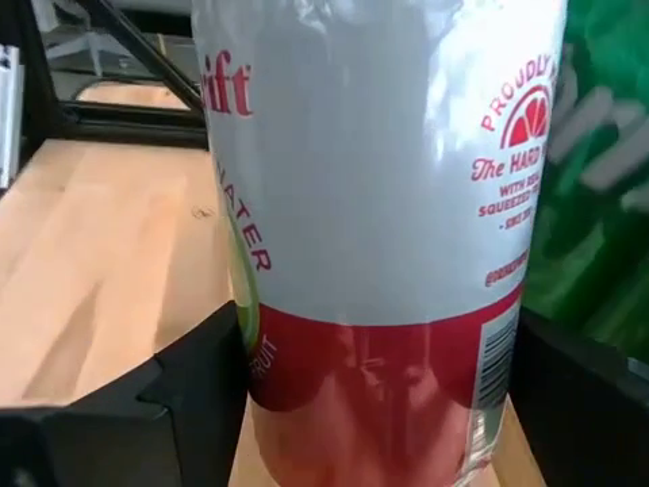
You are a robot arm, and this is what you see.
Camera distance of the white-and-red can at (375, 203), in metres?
0.062 metres
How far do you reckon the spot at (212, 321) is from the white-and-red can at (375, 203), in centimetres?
4.7 centimetres
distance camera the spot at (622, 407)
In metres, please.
0.060 metres
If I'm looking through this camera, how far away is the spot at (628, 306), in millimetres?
115 millimetres
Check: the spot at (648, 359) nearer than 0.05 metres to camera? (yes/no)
No
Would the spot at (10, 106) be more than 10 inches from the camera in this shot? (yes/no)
Yes
